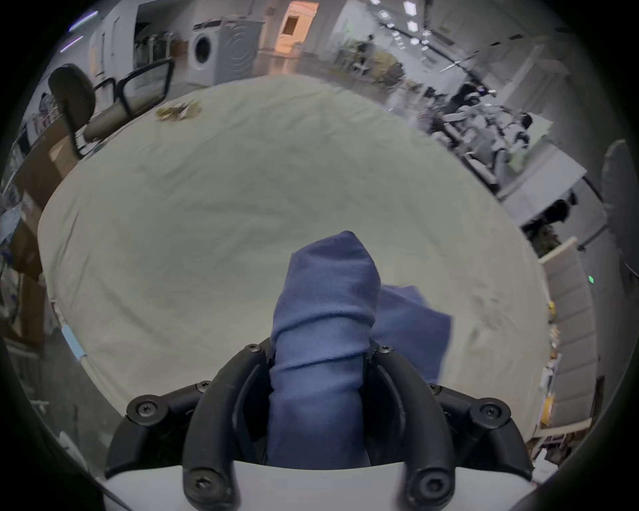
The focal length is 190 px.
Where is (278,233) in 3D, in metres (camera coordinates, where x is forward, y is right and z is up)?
(0.208, -0.047, 0.025)

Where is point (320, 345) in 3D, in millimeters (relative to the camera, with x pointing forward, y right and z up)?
(82, 0, -41)

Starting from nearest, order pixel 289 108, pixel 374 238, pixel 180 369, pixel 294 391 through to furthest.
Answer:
pixel 294 391 → pixel 180 369 → pixel 374 238 → pixel 289 108

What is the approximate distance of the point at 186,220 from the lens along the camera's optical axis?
0.598 feet

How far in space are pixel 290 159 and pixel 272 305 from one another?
8.78 inches

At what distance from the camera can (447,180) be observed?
0.454 meters

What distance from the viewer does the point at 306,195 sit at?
0.805ft

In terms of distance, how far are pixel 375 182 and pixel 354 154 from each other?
0.082 meters

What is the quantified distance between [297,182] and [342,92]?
70.2cm

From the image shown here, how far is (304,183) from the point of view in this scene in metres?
0.255

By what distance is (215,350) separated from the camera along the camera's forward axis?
0.140m

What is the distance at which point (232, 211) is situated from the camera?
203 mm

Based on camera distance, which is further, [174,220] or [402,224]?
[402,224]

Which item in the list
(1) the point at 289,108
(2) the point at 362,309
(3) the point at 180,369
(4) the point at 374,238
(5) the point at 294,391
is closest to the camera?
(5) the point at 294,391

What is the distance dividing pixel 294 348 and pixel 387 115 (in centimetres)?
85.7

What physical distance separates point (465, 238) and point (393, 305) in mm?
288

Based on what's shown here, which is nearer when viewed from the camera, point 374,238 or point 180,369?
point 180,369

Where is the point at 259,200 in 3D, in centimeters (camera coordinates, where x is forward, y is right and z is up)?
(22.1, -7.5, 7.0)

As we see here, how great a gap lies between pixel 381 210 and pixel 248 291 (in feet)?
0.718

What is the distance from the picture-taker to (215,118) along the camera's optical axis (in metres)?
0.284

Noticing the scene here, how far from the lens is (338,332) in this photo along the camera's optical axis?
0.085 meters

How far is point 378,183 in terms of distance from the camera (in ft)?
1.013

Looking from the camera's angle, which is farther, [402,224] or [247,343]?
[402,224]
